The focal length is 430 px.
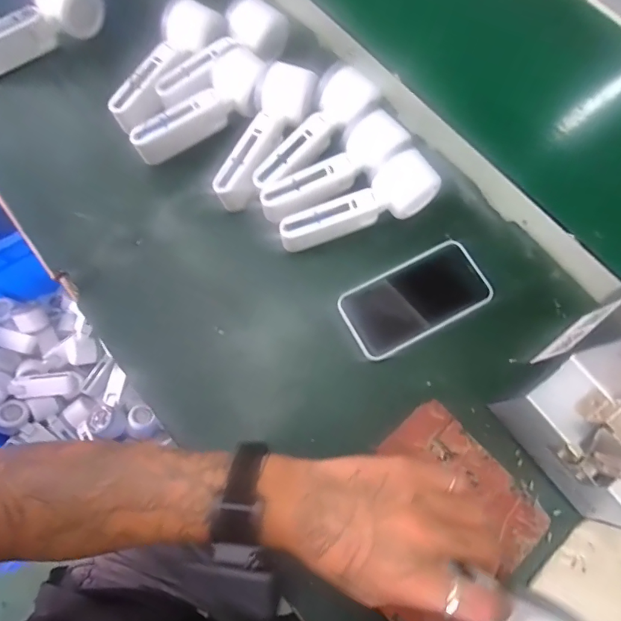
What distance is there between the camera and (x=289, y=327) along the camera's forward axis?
42.6cm

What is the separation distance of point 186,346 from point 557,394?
324mm

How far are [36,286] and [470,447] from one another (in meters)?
0.920

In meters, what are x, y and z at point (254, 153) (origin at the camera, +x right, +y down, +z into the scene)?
(-0.056, -0.155, 0.428)

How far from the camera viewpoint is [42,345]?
0.873m

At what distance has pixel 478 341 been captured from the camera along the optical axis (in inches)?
16.74

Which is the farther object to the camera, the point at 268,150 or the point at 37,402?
the point at 37,402

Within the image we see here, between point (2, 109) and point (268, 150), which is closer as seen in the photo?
point (268, 150)

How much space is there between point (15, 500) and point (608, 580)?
0.460 metres

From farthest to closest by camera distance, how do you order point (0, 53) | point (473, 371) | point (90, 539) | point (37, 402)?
point (37, 402) > point (0, 53) > point (473, 371) > point (90, 539)

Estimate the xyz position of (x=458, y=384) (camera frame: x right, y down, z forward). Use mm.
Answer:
(142, 71, 415)

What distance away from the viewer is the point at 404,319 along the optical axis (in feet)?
1.400

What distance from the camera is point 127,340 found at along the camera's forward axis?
1.341 feet

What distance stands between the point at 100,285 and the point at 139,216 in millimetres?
93

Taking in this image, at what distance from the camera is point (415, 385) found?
40.8 cm

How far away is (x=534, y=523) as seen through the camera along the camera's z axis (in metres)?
0.339

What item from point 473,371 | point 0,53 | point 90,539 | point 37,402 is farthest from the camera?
point 37,402

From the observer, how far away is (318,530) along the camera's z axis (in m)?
0.281

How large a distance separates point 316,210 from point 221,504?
269 millimetres

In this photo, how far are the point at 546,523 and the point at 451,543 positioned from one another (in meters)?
0.125

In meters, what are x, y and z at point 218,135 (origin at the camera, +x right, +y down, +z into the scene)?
(-0.104, -0.198, 0.488)

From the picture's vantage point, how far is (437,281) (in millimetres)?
445
